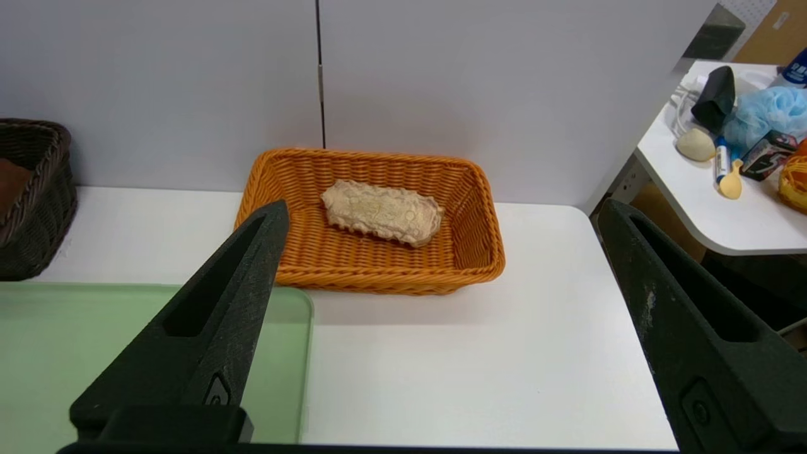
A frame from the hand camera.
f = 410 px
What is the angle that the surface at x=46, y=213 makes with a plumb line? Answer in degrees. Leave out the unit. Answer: 17
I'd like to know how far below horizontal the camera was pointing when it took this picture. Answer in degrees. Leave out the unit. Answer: 49
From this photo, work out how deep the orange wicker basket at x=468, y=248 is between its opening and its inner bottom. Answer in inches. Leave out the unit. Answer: 3.1
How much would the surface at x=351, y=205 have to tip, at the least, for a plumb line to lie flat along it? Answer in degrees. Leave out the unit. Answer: 58
